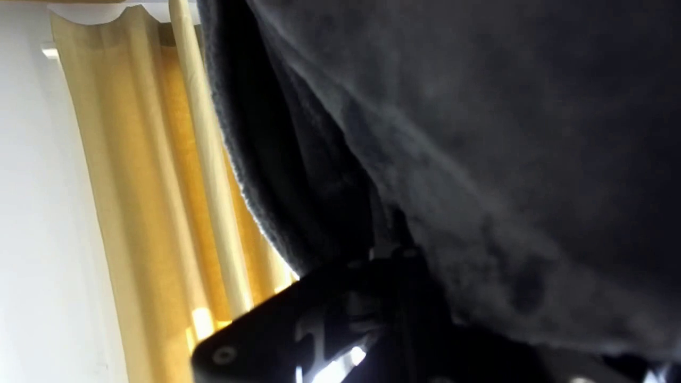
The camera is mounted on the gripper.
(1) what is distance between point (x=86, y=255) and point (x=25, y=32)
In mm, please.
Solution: Approximately 693 millimetres
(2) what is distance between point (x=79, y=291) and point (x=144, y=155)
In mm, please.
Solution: Approximately 462 millimetres
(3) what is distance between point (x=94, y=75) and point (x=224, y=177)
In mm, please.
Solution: Approximately 478 millimetres
